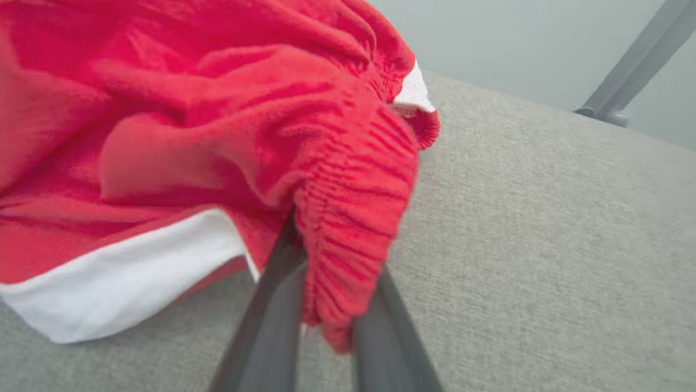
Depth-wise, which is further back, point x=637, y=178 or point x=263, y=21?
point x=637, y=178
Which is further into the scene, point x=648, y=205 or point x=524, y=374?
point x=648, y=205
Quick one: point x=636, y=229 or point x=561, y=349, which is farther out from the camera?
point x=636, y=229
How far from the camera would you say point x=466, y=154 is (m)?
around 0.226 meters
